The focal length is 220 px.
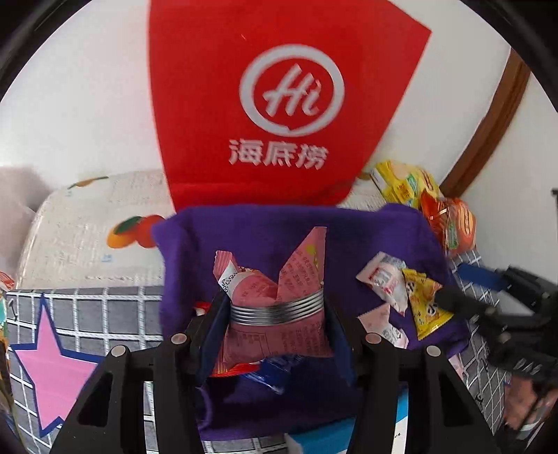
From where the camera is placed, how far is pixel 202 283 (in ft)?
0.616

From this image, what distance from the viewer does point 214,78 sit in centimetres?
11.6

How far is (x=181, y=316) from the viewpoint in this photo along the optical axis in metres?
0.147

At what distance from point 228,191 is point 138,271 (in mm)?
129

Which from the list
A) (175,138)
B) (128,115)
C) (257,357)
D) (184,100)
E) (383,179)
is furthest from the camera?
(383,179)

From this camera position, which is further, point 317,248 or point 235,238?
point 235,238

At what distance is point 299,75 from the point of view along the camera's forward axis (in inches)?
4.86

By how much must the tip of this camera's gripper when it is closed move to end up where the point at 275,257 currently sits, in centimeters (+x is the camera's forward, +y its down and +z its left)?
(9.0, -2.0, -0.1)

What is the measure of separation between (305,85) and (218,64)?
0.068 m

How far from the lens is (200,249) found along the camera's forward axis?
198 mm

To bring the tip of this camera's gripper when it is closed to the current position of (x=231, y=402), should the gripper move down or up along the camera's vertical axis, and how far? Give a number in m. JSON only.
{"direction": "down", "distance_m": 0.097}

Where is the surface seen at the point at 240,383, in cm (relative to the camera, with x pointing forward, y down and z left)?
(15.0, 11.8, 2.9)

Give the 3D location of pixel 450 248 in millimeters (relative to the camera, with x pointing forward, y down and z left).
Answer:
(261, 9, -282)

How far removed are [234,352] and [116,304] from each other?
148mm

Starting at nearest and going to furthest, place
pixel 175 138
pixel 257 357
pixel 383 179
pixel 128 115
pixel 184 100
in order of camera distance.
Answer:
pixel 257 357 → pixel 184 100 → pixel 175 138 → pixel 128 115 → pixel 383 179

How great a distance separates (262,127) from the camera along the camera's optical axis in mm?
163

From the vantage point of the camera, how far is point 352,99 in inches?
5.71

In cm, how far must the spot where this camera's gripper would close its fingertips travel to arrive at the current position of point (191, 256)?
9.8

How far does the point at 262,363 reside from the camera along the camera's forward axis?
5.89 inches

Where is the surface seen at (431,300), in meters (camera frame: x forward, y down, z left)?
(0.190, 0.065, -0.178)

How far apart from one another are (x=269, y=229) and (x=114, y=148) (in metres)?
0.260

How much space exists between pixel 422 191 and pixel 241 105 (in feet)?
1.042

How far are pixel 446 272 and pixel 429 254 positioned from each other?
0.039 m

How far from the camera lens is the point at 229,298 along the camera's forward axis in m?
0.104

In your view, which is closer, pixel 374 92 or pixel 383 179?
pixel 374 92

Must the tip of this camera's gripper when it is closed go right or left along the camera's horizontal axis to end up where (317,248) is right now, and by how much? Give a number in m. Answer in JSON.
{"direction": "right", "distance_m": 0.022}

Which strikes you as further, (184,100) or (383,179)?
(383,179)
